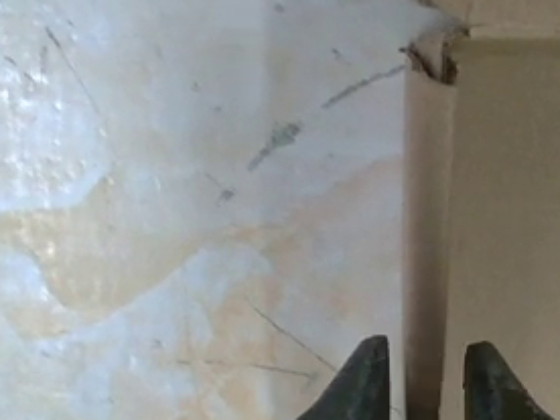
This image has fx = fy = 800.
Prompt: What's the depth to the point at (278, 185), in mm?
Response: 174

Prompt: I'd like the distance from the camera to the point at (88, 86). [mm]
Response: 173

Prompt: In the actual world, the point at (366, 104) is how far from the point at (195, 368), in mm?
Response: 72

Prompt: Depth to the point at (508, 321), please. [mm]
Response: 173

